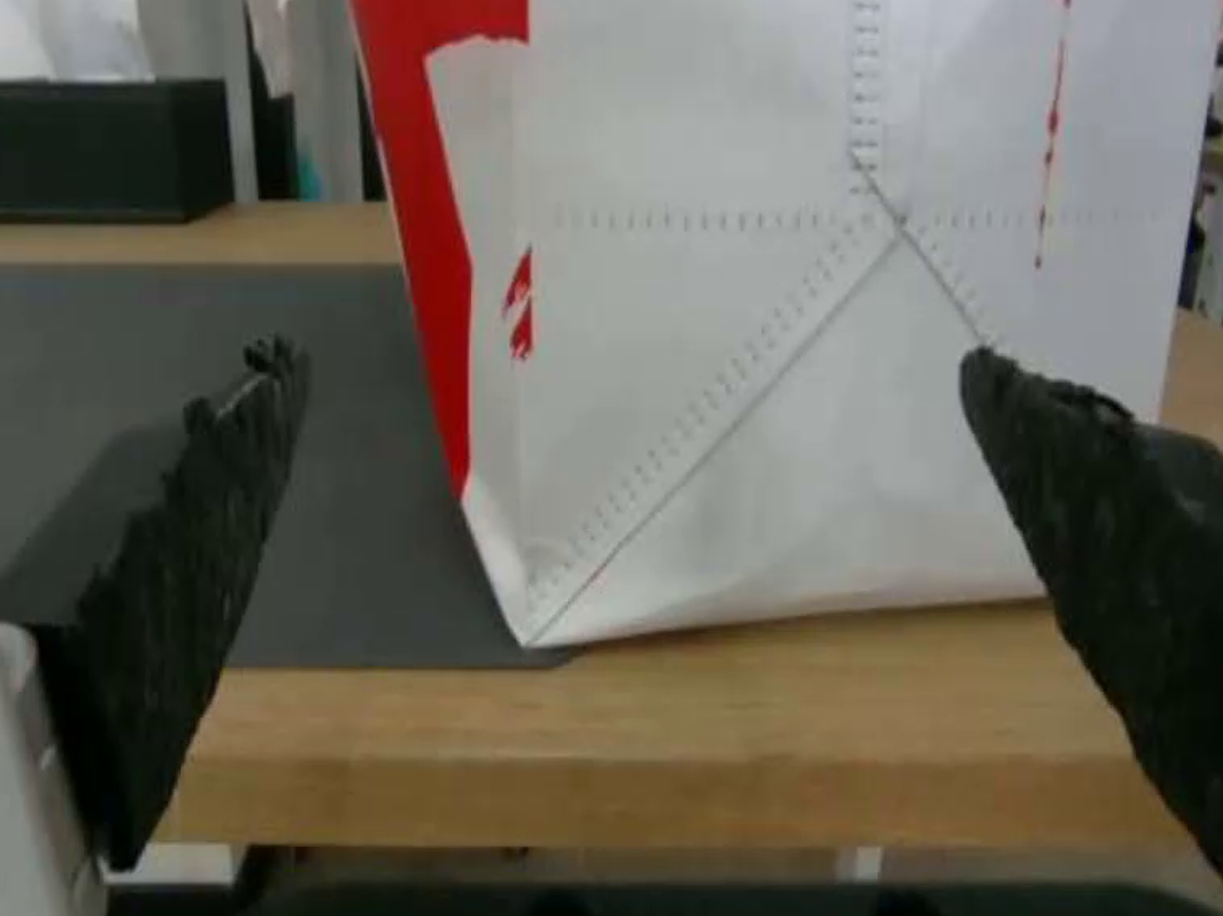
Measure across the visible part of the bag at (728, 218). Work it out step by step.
Actual size: about 22.0 cm
Endpoints: (396, 218), (1186, 218)
Size in the image = 1186 - 396 = 790 px
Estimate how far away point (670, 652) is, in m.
0.221
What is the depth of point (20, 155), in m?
0.704
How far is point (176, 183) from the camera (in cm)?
71.0
